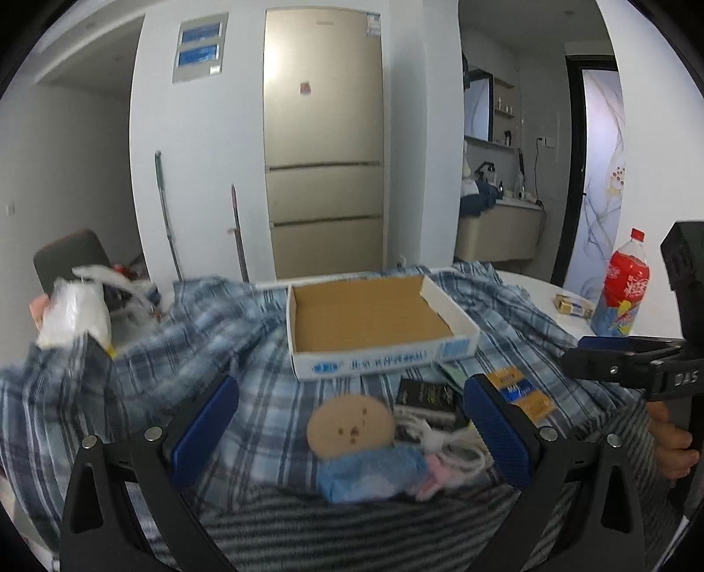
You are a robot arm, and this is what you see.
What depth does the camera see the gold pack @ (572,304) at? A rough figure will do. 0.42 m
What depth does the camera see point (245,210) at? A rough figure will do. 1.49 m
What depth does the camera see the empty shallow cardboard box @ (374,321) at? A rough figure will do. 0.41 m
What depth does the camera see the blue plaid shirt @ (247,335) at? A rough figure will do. 0.35 m
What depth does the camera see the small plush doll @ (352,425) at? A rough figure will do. 0.23 m
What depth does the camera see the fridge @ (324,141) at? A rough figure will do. 0.99 m
